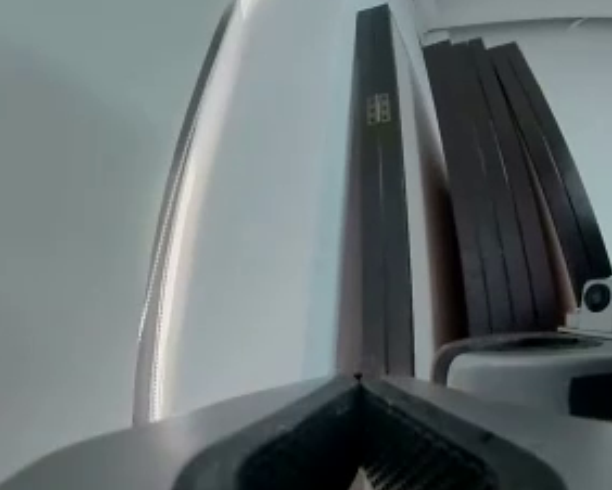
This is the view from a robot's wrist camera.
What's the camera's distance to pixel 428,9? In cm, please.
Maybe 129.8 centimetres.
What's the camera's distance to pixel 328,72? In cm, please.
Maybe 42.1 centimetres.
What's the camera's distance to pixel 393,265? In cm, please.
Maybe 38.3 centimetres.
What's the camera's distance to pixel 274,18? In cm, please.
Maybe 50.8 centimetres.
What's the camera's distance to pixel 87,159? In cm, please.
Maybe 37.0 centimetres.
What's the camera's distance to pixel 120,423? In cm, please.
Maybe 41.6 centimetres.
